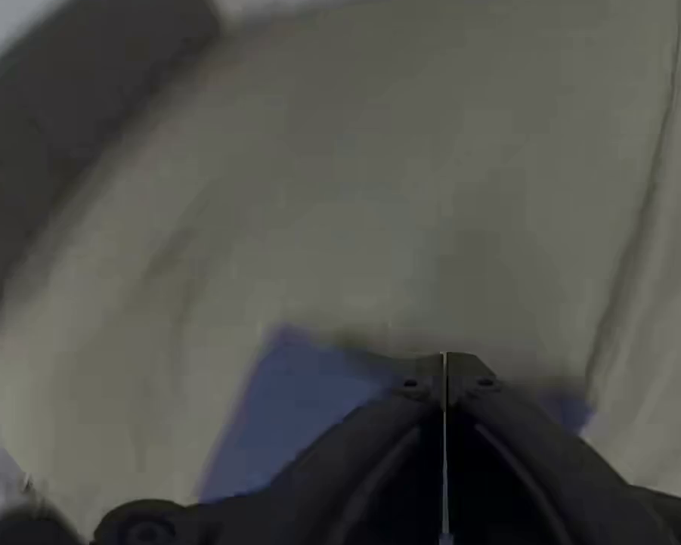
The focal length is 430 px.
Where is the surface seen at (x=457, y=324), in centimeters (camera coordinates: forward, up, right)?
(28.3, -3.7, 7.7)

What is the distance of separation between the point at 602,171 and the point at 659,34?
229 millimetres

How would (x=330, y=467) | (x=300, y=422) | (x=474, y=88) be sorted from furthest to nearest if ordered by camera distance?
1. (x=474, y=88)
2. (x=300, y=422)
3. (x=330, y=467)

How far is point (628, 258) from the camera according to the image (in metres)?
0.243

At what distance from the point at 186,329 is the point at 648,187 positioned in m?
0.419

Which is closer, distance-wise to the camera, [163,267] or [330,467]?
[330,467]

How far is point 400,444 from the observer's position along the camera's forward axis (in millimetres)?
80

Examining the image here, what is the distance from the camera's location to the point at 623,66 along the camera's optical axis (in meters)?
0.325

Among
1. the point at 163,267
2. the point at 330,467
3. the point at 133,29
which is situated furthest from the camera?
the point at 133,29

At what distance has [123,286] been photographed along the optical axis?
0.496 meters

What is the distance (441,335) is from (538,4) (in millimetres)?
459

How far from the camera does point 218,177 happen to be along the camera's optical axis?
1.716 feet

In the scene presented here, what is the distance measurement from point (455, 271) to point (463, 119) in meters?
0.172

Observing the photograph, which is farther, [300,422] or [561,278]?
[300,422]

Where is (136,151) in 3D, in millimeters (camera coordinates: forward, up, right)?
(711, 196, -376)

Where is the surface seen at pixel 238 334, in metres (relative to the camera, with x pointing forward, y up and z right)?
(0.371, -0.055, -0.089)

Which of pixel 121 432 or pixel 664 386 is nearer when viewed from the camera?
pixel 664 386

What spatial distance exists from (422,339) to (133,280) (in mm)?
365

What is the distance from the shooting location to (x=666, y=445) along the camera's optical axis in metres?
0.182

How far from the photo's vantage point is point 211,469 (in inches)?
12.45

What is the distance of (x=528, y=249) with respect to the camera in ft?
0.936

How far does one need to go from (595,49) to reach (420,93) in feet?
0.665

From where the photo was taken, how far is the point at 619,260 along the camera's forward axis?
246mm
